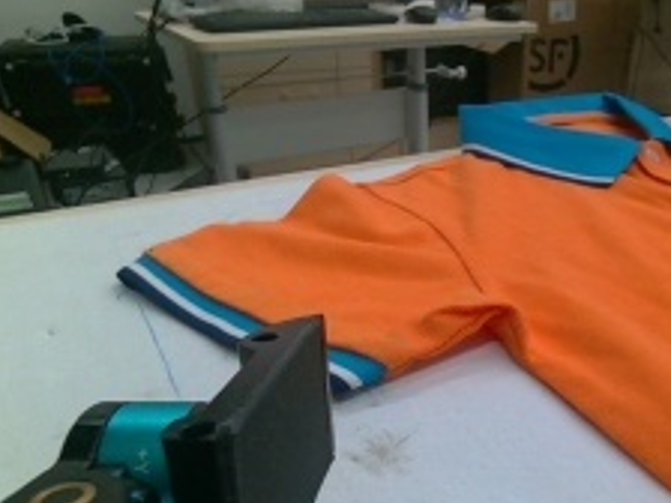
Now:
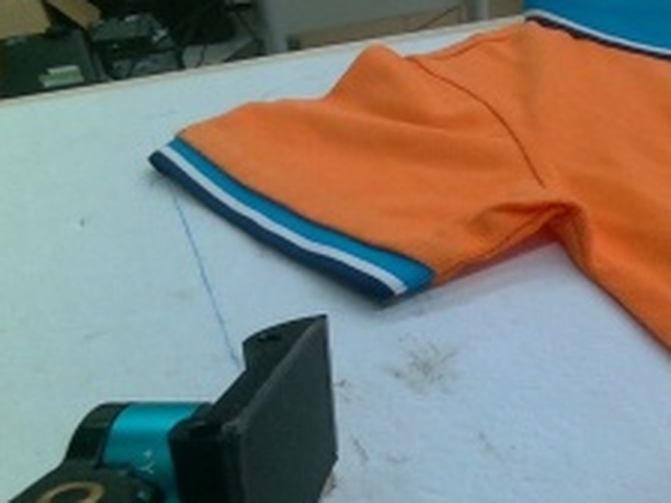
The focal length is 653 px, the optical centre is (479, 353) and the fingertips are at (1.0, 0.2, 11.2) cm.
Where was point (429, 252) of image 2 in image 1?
[382, 351]
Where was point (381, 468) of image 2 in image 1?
out of view
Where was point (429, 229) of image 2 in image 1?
[381, 330]
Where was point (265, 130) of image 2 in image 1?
[227, 247]
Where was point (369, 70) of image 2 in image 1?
[323, 195]
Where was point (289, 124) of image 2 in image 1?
[250, 242]
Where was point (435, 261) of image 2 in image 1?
[388, 358]
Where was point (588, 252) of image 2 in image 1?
[524, 348]
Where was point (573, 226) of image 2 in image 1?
[510, 325]
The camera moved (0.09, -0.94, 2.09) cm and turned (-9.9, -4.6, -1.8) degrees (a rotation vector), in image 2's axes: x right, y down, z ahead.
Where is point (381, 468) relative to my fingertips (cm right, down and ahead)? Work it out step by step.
In image 1: out of view, so can't triangulate
Estimated depth ≈ 15.3 cm
Right of the camera = (x - centre x) · depth / focal length = (381 - 479) · 15.3 / 653 = -2.3 cm
Down from the camera = (y - centre y) · depth / focal length = (468 - 353) · 15.3 / 653 = 2.7 cm
From the fingertips = (right, down, depth) - fingertips = (-2.3, 2.7, 15.3) - (1.0, 0.2, 11.2) = (-3.3, 2.5, 4.1) cm
Between the fingers? no
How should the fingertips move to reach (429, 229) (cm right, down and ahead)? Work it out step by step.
In image 1: (381, 330)
Lens distortion: small
Without the rotation = (381, 330) rotated by (9.9, 4.6, 1.8) degrees = (435, 214)
Parallax in y = 214 - 229 = -15 px
Pixels from centre = 214 - 353 = -139 px
Depth = (focal length · move down - pixels from centre · move ahead) / parallax = (653 · (-0.94) - (-139) · 2.09) / (-15) = (-613.82 - (-290.51)) / (-15) = -323.31 / (-15) = 21.6 cm
Right of the camera = (x - centre x) · depth / focal length = (429 - 479) · 21.6 / 653 = -1.7 cm
Down from the camera = (y - centre y) · depth / focal length = (229 - 353) · 21.6 / 653 = -4.1 cm
From the fingertips = (right, down, depth) - fingertips = (-1.7, -4.1, 21.6) - (1.0, 0.2, 11.2) = (-2.7, -4.3, 10.4) cm
Between the fingers? no
